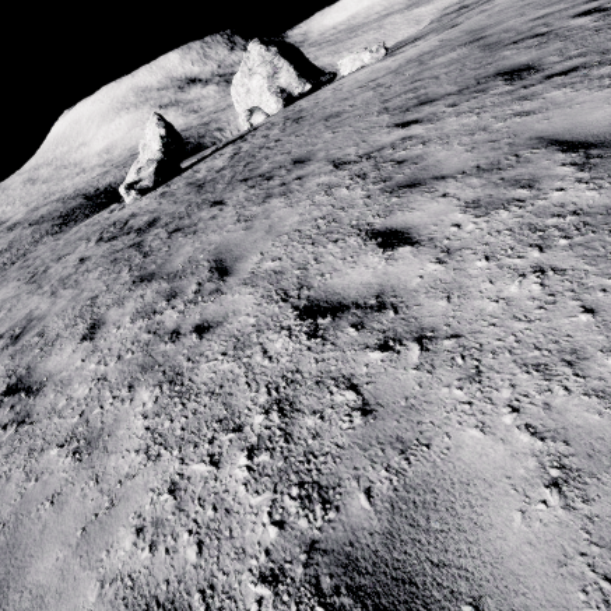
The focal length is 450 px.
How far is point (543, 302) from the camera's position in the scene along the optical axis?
265 centimetres

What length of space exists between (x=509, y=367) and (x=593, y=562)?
0.97 m

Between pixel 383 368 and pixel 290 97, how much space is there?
112 feet

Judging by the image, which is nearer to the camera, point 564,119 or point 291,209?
point 564,119

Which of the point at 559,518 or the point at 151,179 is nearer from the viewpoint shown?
the point at 559,518

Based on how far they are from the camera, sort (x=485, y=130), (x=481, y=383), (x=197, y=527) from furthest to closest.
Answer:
(x=485, y=130), (x=197, y=527), (x=481, y=383)

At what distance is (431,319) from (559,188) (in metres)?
1.69

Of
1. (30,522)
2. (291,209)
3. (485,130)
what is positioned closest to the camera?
(30,522)

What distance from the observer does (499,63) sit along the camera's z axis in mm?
7976

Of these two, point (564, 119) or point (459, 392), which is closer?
point (459, 392)

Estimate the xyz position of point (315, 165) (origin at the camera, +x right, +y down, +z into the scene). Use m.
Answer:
(0.18, -2.56, 7.88)

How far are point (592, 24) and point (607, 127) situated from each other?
5211 mm

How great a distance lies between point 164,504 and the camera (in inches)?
112

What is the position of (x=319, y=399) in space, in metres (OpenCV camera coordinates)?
(0.09, 0.58, 2.90)

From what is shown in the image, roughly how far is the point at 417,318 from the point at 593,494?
1.48 meters

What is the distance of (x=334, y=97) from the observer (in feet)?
53.9

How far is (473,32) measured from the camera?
514 inches

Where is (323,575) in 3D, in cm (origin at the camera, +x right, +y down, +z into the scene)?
(8, 114, 204)

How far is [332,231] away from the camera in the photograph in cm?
491

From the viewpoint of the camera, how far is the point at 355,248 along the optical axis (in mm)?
4324

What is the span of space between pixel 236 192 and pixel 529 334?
7.57 m

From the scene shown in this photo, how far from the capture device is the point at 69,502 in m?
3.28

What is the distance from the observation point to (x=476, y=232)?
11.7ft
